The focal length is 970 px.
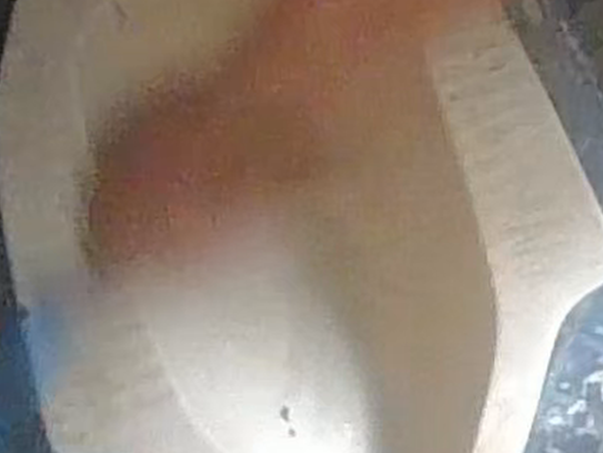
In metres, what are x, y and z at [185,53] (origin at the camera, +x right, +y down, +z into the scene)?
(-0.087, -0.129, 0.737)

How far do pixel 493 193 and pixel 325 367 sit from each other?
0.180 metres

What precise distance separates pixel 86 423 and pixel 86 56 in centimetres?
26.1

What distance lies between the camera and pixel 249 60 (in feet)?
2.451

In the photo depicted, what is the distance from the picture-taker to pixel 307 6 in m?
0.754

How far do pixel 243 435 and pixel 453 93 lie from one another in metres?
0.283

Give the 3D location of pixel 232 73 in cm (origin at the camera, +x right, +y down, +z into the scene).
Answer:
(-5.2, -11.6, 74.3)

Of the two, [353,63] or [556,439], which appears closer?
[556,439]

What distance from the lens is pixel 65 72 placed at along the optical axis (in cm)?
70.3

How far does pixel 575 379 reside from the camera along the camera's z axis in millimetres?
685

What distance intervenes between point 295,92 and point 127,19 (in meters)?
0.137

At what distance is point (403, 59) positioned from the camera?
776 mm

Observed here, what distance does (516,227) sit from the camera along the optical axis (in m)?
0.657

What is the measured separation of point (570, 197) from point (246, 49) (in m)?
0.267

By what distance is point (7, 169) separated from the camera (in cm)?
68.2

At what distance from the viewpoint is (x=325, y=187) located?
0.762m

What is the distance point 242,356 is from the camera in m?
0.711

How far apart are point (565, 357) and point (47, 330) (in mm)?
360

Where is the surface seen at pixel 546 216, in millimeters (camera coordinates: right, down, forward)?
(167, -7, 661)
